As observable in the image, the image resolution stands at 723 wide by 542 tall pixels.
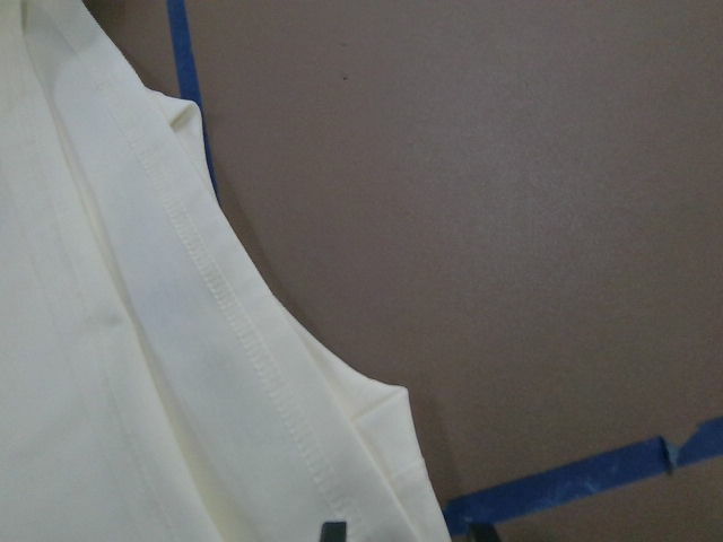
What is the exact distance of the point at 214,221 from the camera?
0.719 feet

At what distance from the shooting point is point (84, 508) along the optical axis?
18.0 cm

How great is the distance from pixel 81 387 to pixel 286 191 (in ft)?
0.364

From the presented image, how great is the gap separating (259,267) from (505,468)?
11.6cm

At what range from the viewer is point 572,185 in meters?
0.198

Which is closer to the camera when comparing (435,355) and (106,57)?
(435,355)

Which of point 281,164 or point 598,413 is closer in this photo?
point 598,413

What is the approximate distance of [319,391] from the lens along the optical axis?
181 millimetres

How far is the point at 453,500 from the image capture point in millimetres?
162

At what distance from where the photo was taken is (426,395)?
176mm

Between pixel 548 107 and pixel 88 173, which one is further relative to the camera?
pixel 88 173

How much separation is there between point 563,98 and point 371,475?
0.165 m

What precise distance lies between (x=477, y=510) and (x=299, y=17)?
0.773ft

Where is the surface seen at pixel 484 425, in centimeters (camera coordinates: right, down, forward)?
(3.9, 5.0, 16.8)

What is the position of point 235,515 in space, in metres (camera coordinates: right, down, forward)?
(-0.041, 0.080, 0.170)

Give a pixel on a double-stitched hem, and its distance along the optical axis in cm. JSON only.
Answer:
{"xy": [227, 329], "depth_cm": 19.8}

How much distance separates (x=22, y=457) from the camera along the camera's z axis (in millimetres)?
192

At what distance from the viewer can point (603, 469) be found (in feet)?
0.516
